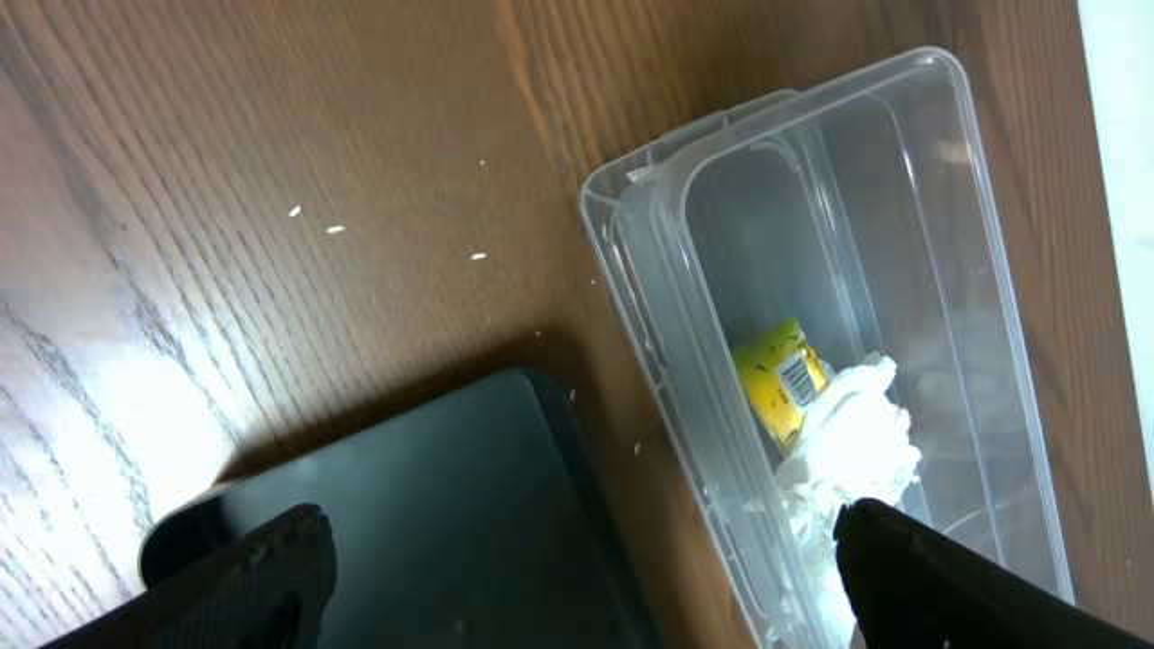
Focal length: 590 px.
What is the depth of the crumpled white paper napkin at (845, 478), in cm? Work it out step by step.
Real size ≈ 12.6 cm
Edge pixels: (804, 576), (895, 362)
Size in pixels = sqrt((895 - 804)^2 + (576 - 362)^2) = 233 px
Depth = focal length * real size / size in pixels = 590 * 12.6 / 233 = 31.9 cm
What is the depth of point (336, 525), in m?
0.288
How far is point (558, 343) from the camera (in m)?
0.309
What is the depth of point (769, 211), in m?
0.327
